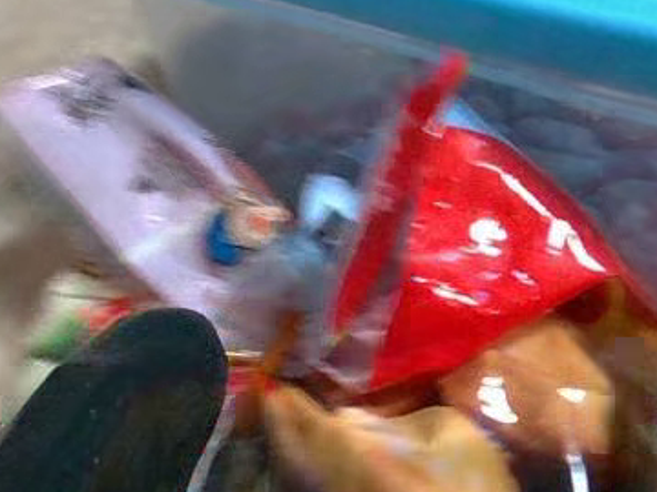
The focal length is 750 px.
<question>Please tell me the depth of the spot at column 573, row 223 as seen from the camera. A rough figure will do. Reply in plain English.</question>
<answer>From where the picture was taken, the spot at column 573, row 223 is about 105 millimetres away.</answer>
<question>Please tell me the depth of the spot at column 469, row 447 as seen from the camera. A rough figure will do. Reply in plain English.</question>
<answer>From where the picture was taken, the spot at column 469, row 447 is about 96 millimetres away.</answer>
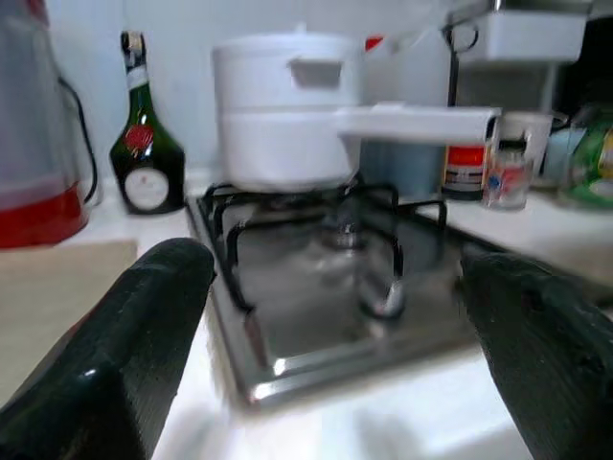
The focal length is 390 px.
<question>Please tell me the depth of the spot at column 325, row 98 as seen from the camera. A rough figure will do. Reply in plain English.</question>
<answer>From where the picture was taken, the spot at column 325, row 98 is about 439 millimetres away.</answer>
<question>Please tell me the depth of the spot at column 556, row 412 as seen from the camera. A rough figure will do. Reply in plain English.</question>
<answer>From where the picture was taken, the spot at column 556, row 412 is about 66 millimetres away.</answer>
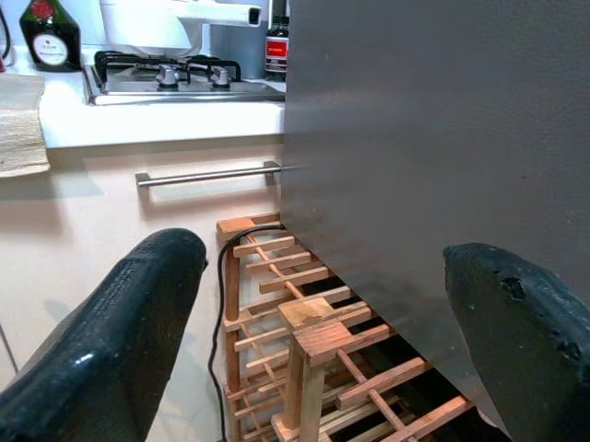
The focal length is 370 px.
<question>Please tell me the depth of the spot at column 395, row 66 as seen from the camera. A rough figure will do. Reply in plain English.</question>
<answer>From where the picture was taken, the spot at column 395, row 66 is about 319 millimetres away.</answer>
<question>Please tell me the depth of the spot at column 102, row 235 as seen from the camera. A rough figure will do. Reply in plain English.</question>
<answer>From where the picture was taken, the spot at column 102, row 235 is about 489 millimetres away.</answer>
